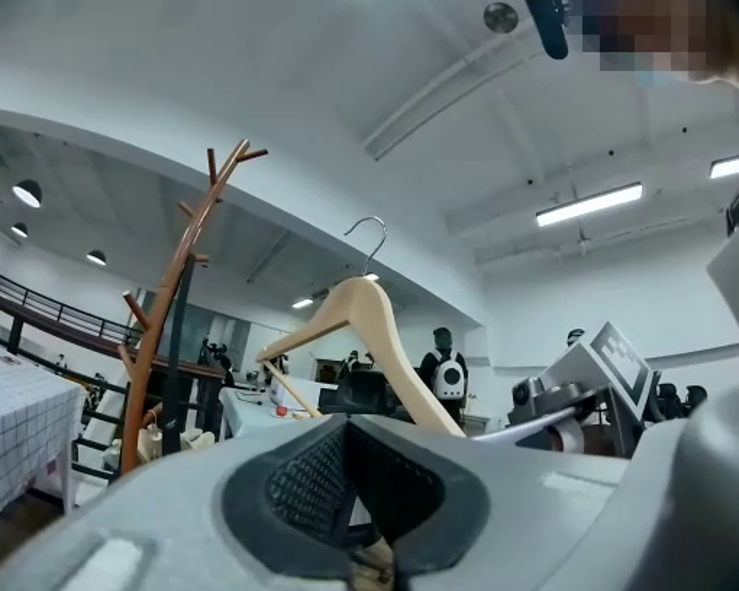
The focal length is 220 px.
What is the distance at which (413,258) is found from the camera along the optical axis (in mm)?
2392

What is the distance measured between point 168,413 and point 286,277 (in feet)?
16.622

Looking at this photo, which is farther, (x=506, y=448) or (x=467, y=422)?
(x=467, y=422)

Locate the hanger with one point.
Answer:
(370, 336)

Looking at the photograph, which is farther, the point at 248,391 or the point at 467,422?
the point at 467,422

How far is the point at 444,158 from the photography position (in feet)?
7.512

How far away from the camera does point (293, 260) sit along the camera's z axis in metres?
4.360

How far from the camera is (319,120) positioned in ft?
6.255

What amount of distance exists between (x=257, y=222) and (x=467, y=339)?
413.4 cm

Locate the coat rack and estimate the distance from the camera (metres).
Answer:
(161,302), 0.332 metres

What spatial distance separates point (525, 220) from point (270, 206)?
3225 millimetres

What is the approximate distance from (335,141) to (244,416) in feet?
8.368

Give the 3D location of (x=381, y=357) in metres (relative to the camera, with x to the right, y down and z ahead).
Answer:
(0.010, 0.048, 0.168)

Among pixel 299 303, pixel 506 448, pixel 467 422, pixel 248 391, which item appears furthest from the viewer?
pixel 299 303

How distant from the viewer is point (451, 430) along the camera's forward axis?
12.1 cm

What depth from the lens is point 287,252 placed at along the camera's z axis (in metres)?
4.135

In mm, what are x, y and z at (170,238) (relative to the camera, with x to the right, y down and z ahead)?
(-4503, -1416, 3774)

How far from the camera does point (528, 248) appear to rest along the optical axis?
9.988 ft

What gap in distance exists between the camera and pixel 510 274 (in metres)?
3.477
